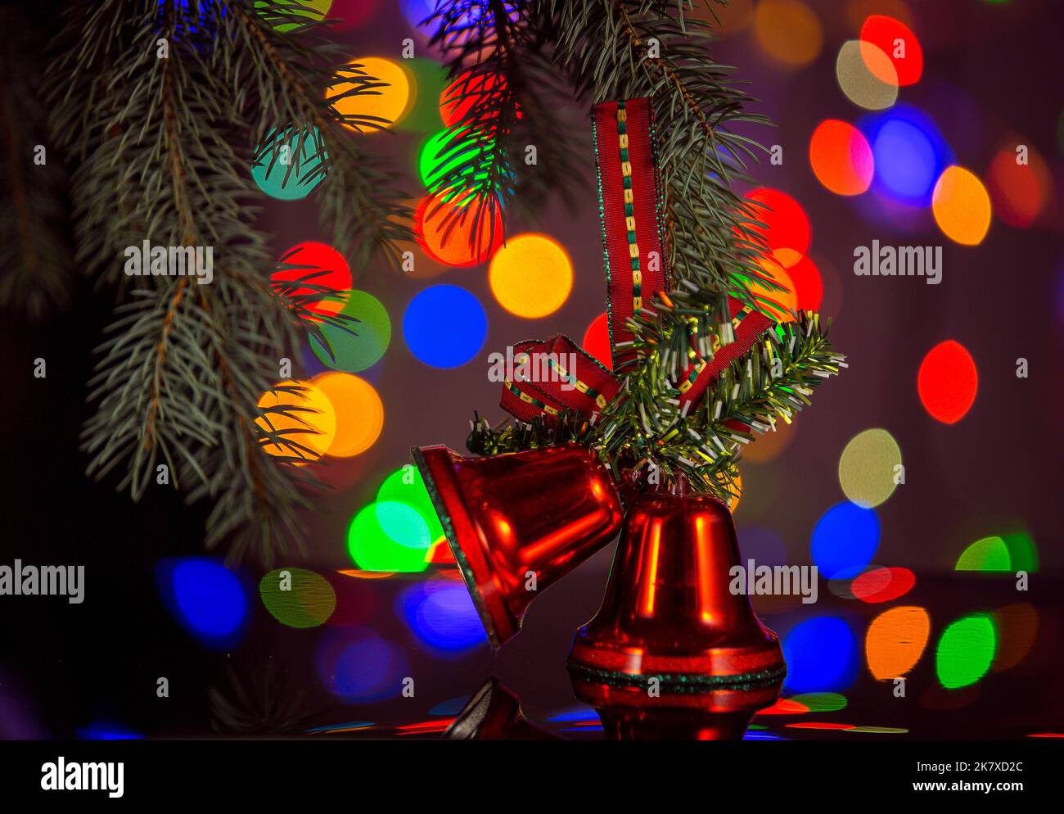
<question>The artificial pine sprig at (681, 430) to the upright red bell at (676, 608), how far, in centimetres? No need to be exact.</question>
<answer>around 5 cm</answer>
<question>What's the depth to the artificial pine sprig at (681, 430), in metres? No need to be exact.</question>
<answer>around 0.41 m</answer>
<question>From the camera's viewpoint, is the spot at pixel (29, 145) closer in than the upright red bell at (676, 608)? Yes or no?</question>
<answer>no</answer>
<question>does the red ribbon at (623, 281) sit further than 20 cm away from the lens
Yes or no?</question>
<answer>yes</answer>
